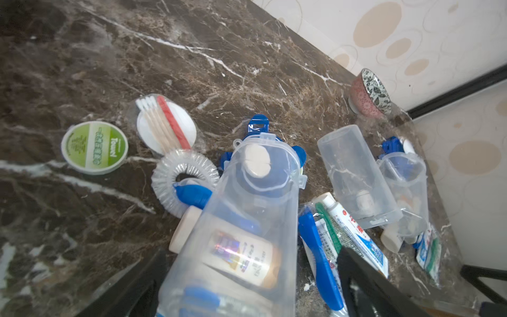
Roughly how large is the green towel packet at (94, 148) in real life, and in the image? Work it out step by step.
Physical size ≈ 4.8 cm
Opposite edges: (88, 121), (101, 174)
Size in the image = √((101 - 88)² + (174 - 121)²) = 55 px
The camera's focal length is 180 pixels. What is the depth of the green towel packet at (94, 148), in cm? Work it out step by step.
Depth = focal length × physical size / size in the image = 180 × 4.8 / 55 = 15.7 cm
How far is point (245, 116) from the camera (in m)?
0.266
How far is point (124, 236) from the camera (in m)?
0.155
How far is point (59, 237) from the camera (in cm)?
13.5
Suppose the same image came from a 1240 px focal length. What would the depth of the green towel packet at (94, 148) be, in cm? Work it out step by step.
Depth = focal length × physical size / size in the image = 1240 × 4.8 / 55 = 108.2 cm
